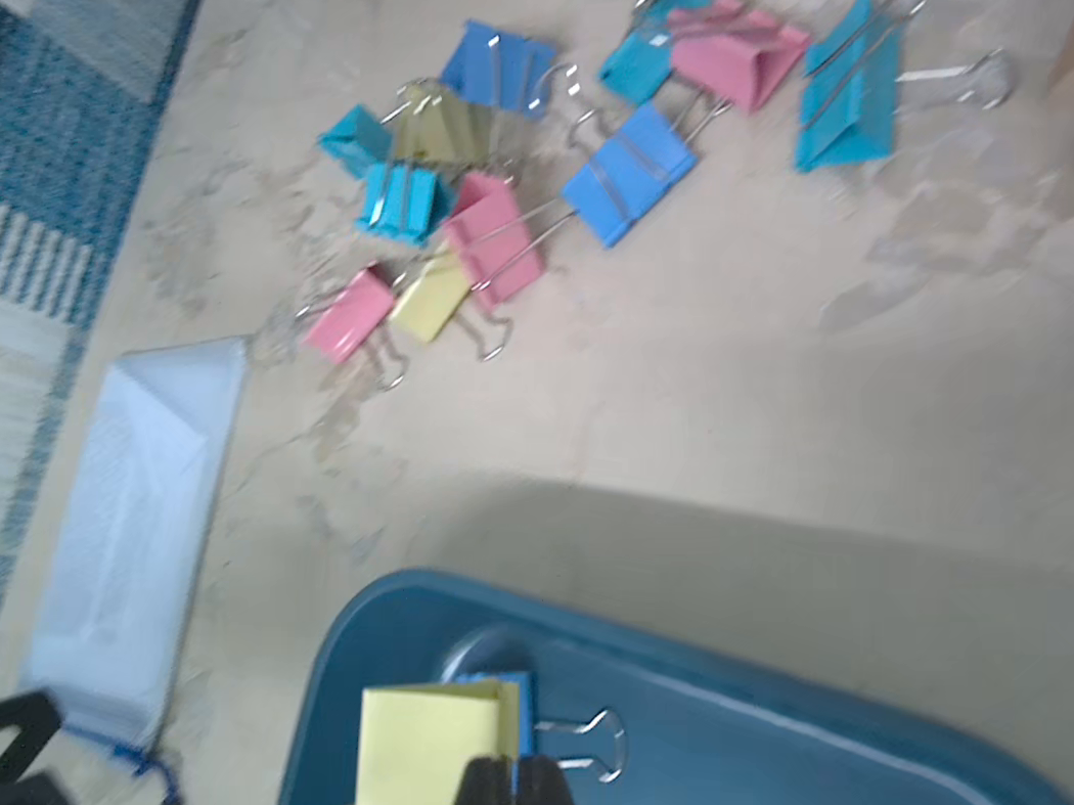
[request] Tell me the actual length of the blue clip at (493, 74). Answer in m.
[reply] The real-world length of the blue clip at (493, 74) comes to approximately 0.048 m.
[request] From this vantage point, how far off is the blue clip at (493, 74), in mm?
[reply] The distance between the lens and the blue clip at (493, 74) is 333 mm.
